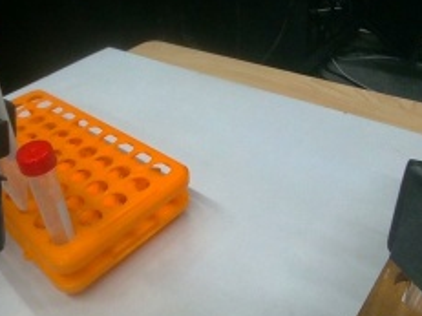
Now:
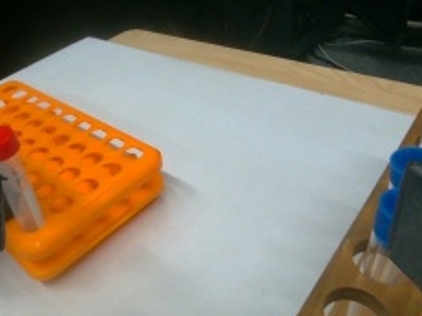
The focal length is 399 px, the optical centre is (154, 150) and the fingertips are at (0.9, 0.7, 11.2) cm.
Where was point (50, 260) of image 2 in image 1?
[78, 273]
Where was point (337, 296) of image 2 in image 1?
out of view
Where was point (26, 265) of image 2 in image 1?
[53, 277]
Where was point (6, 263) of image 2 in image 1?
[31, 274]
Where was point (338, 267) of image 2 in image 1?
[380, 297]
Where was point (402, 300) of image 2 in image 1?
out of view
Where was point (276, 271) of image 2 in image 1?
[303, 292]
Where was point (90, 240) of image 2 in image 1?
[117, 254]
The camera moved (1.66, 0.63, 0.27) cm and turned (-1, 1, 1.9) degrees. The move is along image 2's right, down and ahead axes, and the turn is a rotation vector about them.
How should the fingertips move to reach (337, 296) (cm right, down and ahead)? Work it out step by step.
Match in image 1: out of view, so can't triangulate
Estimated depth ≈ 15.6 cm
Right of the camera = (x - centre x) * depth / focal length = (337 - 154) * 15.6 / 399 = 7.2 cm
Down from the camera = (y - centre y) * depth / focal length = (296 - 150) * 15.6 / 399 = 5.7 cm
Offset = (right, down, depth) - fingertips = (7.2, 5.7, 15.6) - (0.9, 0.7, 11.2) = (6.3, 5.0, 4.4) cm
Between the fingers? no
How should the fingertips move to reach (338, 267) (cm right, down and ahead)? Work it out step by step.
Match in image 1: (380, 297)
Lens distortion: small
With the camera's turn undone = (380, 297) rotated by (1, -1, -1.9) degrees = (374, 280)
Disparity in x = 374 - 338 = 36 px
Pixels from centre = 374 - 154 = 220 px
Depth = (focal length * move right - pixels from centre * move ahead) / disparity = (399 * 1.66 - 220 * 0.27) / 36 = (662.34 - 59.4) / 36 = 602.94 / 36 = 16.7 cm
Right of the camera = (x - centre x) * depth / focal length = (338 - 154) * 16.7 / 399 = 7.7 cm
Down from the camera = (y - centre y) * depth / focal length = (267 - 150) * 16.7 / 399 = 4.9 cm
Offset = (right, down, depth) - fingertips = (7.7, 4.9, 16.7) - (0.9, 0.7, 11.2) = (6.8, 4.2, 5.5) cm
Between the fingers? no
